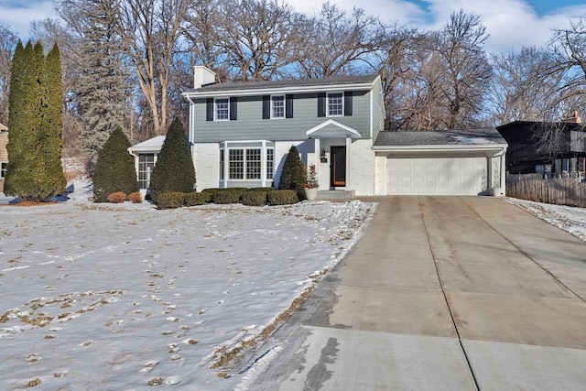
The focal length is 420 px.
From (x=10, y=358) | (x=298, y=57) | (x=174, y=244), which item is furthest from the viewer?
(x=298, y=57)

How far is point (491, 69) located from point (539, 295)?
30641mm

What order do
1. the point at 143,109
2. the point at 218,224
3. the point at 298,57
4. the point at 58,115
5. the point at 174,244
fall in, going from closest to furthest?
the point at 174,244 < the point at 218,224 < the point at 58,115 < the point at 298,57 < the point at 143,109

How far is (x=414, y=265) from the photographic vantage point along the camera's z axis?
23.7 ft

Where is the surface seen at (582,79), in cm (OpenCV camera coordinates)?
(1312, -526, 1886)

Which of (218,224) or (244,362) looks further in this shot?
(218,224)

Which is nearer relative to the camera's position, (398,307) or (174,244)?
(398,307)

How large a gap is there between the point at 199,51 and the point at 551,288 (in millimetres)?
32650

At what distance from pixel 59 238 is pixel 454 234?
9.24 meters

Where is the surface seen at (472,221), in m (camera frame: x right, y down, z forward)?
(5.13, 0.73, 11.88)

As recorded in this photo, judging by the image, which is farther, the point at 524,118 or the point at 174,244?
the point at 524,118

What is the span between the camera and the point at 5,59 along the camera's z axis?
125ft

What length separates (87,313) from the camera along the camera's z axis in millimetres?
4613

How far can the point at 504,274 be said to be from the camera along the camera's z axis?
6703mm

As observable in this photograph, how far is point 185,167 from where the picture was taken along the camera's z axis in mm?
18344

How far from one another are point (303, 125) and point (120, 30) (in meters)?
20.6

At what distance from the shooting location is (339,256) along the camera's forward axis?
7746 mm

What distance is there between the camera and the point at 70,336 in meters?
3.96

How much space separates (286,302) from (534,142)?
26.0m

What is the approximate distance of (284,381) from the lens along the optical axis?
10.5ft

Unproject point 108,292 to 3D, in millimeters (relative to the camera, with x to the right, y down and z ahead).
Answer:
(-2408, 1267, 5438)

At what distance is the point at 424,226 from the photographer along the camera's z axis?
36.4ft

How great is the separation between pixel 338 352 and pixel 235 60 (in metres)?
32.8
